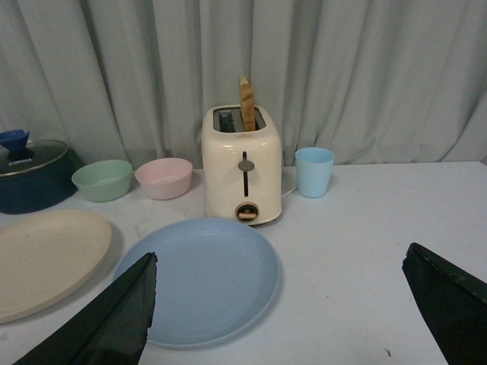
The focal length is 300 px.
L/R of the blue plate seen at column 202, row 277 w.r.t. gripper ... left
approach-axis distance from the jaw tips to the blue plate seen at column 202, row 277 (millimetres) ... 231
